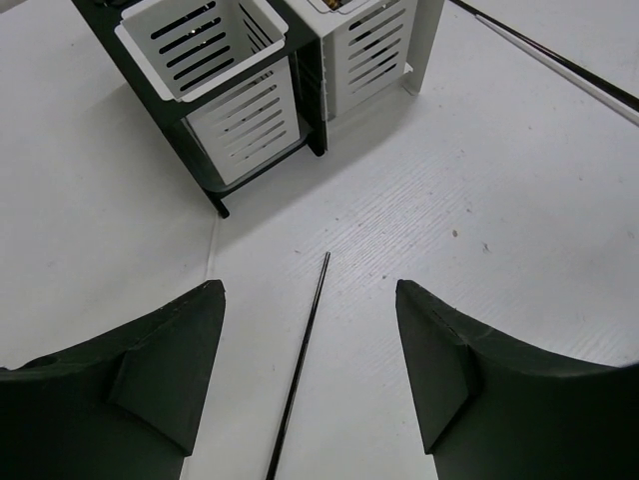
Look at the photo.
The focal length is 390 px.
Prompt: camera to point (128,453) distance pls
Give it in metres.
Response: 0.078m

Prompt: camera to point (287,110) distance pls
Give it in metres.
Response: 0.284m

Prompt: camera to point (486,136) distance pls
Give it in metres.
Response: 0.352m

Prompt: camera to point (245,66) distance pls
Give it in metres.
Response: 0.223m

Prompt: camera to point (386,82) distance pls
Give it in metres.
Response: 0.336m

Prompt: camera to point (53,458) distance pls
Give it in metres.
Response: 0.060m

